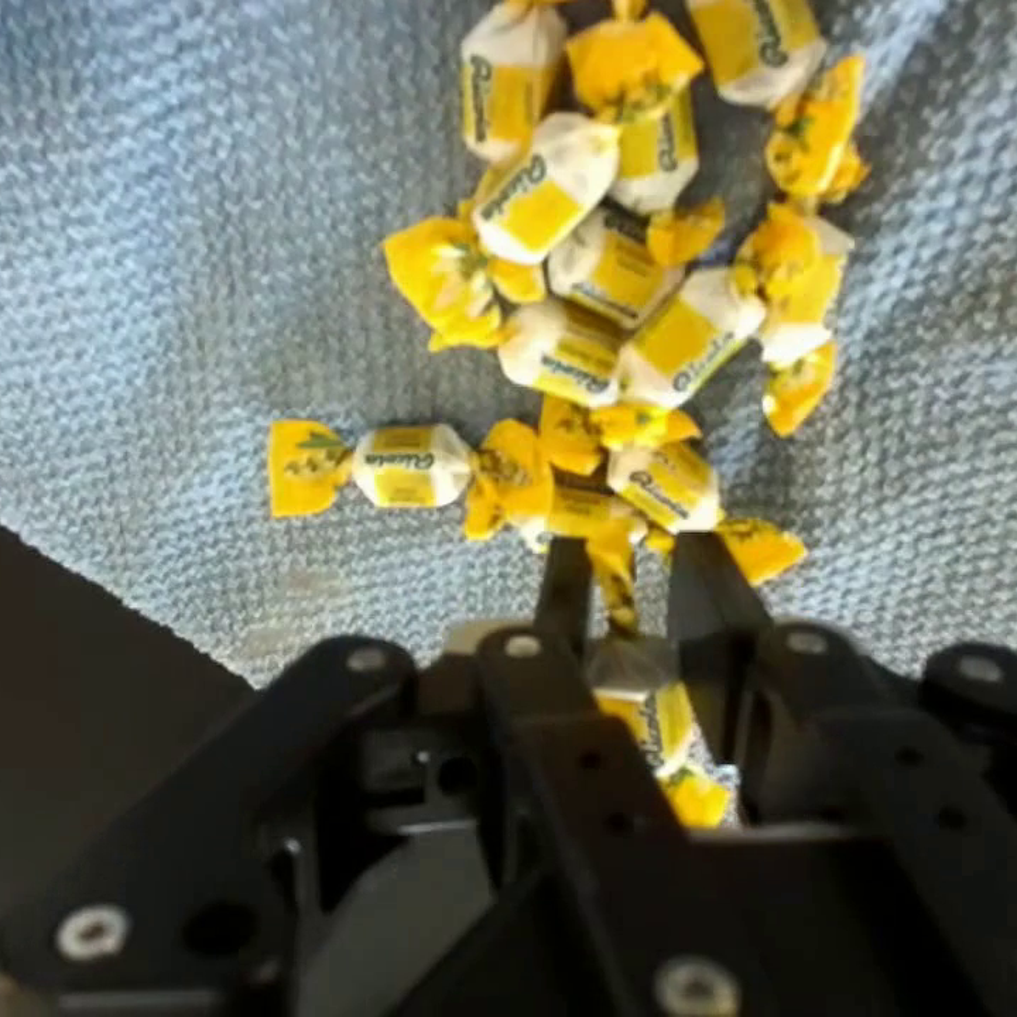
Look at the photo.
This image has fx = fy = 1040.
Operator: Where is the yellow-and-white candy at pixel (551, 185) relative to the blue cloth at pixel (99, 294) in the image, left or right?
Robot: right
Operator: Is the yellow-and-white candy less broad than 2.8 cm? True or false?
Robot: true
